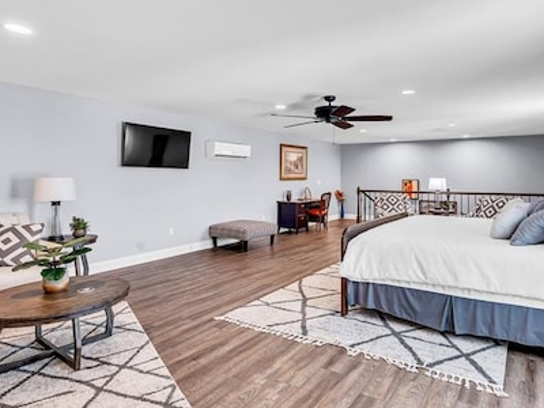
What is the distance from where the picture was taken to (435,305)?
2.86m

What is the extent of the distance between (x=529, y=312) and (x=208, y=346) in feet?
8.03

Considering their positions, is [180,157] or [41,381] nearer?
[41,381]

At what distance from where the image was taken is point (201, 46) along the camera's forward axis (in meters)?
3.00

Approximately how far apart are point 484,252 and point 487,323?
21.7 inches

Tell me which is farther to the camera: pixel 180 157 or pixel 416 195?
pixel 416 195

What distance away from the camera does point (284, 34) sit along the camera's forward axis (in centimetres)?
263

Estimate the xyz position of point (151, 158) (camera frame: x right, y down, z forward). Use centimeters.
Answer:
(-179, -73, 583)

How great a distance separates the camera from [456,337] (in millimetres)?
2835

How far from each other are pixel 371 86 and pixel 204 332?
3090 millimetres

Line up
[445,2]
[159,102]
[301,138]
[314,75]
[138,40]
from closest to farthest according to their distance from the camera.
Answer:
[445,2], [138,40], [314,75], [159,102], [301,138]

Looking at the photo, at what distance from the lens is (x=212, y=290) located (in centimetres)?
440

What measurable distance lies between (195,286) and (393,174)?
7.72 metres

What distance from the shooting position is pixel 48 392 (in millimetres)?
2564

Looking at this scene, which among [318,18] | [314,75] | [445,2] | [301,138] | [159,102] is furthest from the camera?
[301,138]

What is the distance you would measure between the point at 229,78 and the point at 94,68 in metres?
1.28

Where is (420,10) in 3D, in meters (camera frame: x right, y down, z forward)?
(0.96, -1.25, 2.08)

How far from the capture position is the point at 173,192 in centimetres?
630

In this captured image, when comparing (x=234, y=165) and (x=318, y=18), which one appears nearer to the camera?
(x=318, y=18)

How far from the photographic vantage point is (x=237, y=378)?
2.51 meters

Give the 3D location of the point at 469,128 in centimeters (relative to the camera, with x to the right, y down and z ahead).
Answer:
(437, -166, 715)

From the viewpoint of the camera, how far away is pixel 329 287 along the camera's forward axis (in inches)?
169

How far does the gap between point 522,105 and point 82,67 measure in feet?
18.4
